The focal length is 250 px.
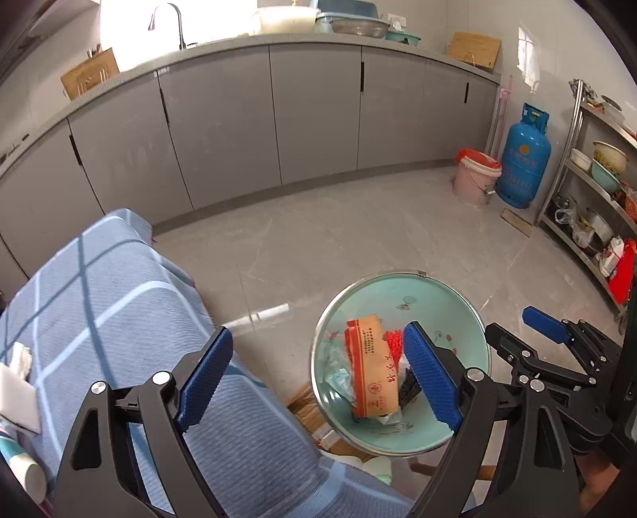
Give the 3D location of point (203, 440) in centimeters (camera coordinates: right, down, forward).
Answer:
(-6.4, 10.2, 10.1)

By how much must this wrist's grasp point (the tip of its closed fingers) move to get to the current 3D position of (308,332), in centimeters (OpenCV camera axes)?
(-2.2, 17.1, 56.6)

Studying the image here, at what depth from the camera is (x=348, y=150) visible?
1.117m

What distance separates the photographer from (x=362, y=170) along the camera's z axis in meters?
1.239

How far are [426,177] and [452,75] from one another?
2.276ft

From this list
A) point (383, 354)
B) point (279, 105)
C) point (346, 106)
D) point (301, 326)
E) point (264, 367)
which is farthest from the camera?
point (346, 106)

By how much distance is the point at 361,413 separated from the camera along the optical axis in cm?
29.9

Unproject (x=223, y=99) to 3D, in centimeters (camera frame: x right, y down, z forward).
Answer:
(-34.9, -61.0, 73.6)

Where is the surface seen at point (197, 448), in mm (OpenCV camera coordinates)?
(-67, 106, 97)

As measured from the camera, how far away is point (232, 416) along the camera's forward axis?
116 mm

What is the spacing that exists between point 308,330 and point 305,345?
0.050 m

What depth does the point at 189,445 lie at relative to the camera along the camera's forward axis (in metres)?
0.098

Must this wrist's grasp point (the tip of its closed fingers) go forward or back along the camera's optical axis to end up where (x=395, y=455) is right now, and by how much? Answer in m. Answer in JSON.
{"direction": "forward", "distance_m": 0.045}

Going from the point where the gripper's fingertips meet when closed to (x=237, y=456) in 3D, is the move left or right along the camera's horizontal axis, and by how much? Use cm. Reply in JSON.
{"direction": "left", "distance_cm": 4.2}

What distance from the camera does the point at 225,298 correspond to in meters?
0.779

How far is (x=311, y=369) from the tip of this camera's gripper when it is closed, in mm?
120

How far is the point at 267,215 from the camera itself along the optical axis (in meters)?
1.077

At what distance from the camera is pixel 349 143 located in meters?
1.092

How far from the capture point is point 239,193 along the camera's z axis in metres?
1.051

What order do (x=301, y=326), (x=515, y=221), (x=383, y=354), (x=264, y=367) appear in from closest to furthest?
(x=383, y=354) < (x=264, y=367) < (x=301, y=326) < (x=515, y=221)

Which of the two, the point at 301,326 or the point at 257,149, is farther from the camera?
the point at 257,149

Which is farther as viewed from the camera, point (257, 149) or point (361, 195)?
point (361, 195)

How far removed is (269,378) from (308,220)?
67.0 centimetres

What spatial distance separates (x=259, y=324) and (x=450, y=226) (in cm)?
92.3

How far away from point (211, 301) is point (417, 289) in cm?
67.8

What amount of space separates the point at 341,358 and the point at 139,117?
1016 mm

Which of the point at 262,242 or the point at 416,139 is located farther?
the point at 416,139
